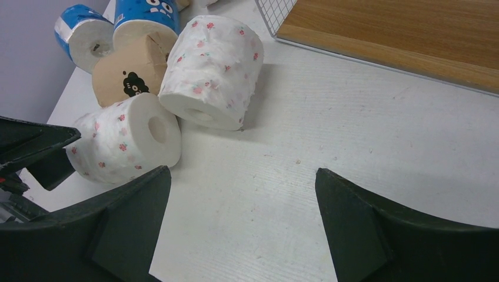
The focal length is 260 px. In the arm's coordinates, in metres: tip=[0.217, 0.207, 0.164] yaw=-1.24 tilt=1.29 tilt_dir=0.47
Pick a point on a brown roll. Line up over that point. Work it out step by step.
Brown roll: pixel (129, 71)
Going straight down, the gripper lands at: (306, 206)
Offset right in the picture ≈ -0.211 m
Offset up in the picture ≈ 0.183 m
Picture right, in the arm's axes = (cos(yaw), sin(yaw)) = (cos(-1.24), sin(-1.24)) = (0.325, -0.946)
Picture up, in the arm's axes = (-sin(yaw), cos(yaw)) = (0.946, 0.325)
Move = offset right * picture right + offset up * picture up = -0.211 * (0.325, -0.946) + 0.183 * (0.946, 0.325) = (0.105, 0.259) m
New position = tip + move = (0.217, 0.207) + (0.105, 0.259) = (0.322, 0.466) m
Distance to move = sqrt(0.105^2 + 0.259^2) = 0.279 m
Already lined up (within 0.02 m)? 0.279 >= 0.02, so no
